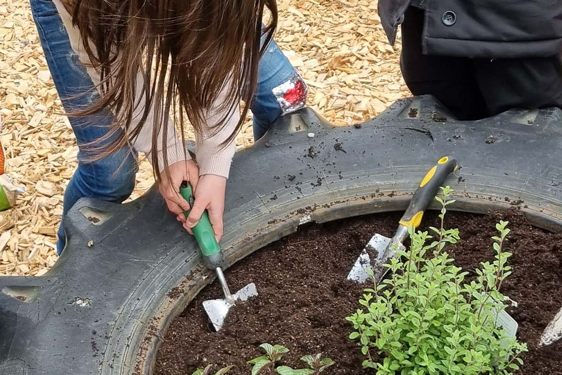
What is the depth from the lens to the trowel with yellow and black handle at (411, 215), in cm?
195.6
